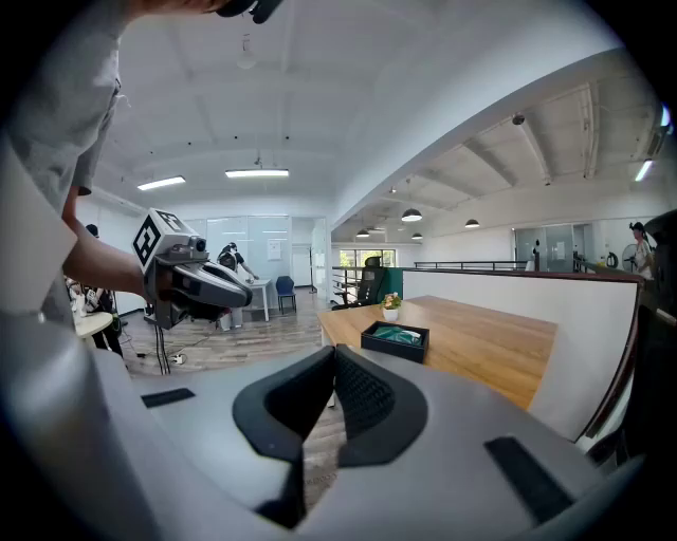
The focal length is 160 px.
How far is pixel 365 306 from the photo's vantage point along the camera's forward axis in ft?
3.672

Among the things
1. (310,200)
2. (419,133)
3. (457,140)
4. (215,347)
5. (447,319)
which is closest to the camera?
(447,319)

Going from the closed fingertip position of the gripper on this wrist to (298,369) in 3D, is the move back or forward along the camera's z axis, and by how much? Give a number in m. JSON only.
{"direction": "back", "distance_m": 0.033}

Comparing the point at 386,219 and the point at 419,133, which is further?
the point at 386,219

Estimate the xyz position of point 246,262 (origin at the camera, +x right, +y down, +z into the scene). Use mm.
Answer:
(-2307, -142, 3687)

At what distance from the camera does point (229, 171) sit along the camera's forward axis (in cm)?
242.8

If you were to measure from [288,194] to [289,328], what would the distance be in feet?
10.845

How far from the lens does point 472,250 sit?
494.0 centimetres

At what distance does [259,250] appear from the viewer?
380.2cm

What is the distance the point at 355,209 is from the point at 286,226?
6.320 ft

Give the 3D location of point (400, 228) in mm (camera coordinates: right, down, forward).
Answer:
(2524, -1629, 6239)

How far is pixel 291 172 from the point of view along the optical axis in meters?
3.737

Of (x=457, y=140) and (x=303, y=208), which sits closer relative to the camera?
(x=457, y=140)

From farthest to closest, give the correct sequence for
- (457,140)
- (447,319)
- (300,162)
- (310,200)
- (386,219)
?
(386,219)
(310,200)
(300,162)
(457,140)
(447,319)

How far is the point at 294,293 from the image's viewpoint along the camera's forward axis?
3891 mm

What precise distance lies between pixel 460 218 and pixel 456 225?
33.5 centimetres

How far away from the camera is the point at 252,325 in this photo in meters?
2.758

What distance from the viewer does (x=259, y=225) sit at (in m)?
3.795

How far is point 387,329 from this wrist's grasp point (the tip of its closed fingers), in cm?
49.1

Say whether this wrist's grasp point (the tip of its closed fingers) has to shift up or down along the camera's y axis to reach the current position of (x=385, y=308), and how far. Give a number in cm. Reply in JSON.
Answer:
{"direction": "down", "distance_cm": 16.4}

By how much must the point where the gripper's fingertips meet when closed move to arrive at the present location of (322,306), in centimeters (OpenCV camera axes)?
(-43.2, 95.3, 395.3)

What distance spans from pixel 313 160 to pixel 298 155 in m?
0.387

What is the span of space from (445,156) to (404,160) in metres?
2.891

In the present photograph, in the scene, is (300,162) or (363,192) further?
(300,162)

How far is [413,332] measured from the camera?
482 mm

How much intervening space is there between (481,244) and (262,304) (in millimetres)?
7176

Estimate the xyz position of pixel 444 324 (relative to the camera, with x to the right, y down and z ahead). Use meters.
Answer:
(0.536, 0.288, 0.700)
